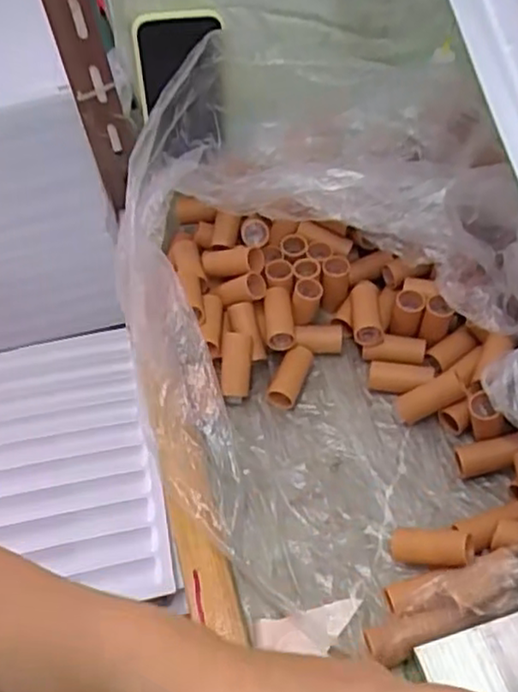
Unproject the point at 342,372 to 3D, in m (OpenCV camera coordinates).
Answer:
(0.064, 0.020, 0.514)

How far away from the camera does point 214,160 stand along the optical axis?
51.7cm

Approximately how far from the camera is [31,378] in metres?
0.747

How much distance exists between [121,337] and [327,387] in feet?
1.111

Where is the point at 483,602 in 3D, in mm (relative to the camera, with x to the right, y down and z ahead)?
(120, 138, 355)

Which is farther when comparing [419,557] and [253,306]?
[253,306]

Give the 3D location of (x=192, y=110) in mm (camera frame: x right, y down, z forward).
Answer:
(-46, -163, 486)

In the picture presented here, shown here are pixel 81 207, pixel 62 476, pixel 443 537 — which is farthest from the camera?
pixel 81 207

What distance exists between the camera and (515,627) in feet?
1.109

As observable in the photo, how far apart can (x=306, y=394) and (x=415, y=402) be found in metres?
0.080

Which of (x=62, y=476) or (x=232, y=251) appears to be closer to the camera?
(x=232, y=251)

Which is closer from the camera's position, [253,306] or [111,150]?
[253,306]

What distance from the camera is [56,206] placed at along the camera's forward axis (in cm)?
74.9

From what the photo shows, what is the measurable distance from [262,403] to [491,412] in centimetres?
16.1

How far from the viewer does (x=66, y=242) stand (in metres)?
0.778

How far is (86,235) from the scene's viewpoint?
30.57 inches

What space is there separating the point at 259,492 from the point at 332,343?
0.129 meters

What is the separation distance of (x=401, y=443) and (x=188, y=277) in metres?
0.203

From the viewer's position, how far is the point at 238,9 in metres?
0.572

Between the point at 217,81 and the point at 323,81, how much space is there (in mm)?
73

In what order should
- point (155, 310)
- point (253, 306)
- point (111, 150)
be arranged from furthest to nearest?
point (111, 150), point (253, 306), point (155, 310)

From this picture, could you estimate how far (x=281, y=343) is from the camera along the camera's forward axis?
49.7 centimetres

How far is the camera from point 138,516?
2.032ft
